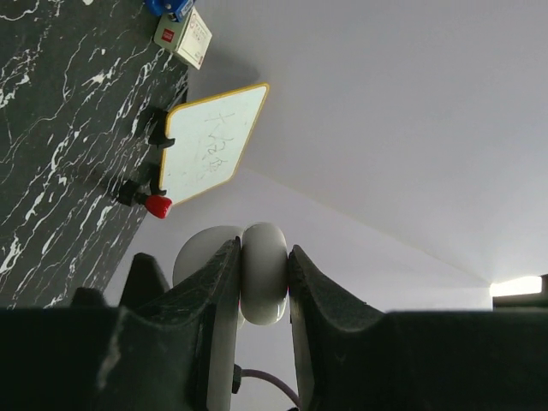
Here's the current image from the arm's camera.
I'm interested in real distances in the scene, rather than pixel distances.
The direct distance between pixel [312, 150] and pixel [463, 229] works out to 41 centimeters.
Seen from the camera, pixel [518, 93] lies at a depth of 47 centimeters.
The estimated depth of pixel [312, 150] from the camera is 73 centimeters.
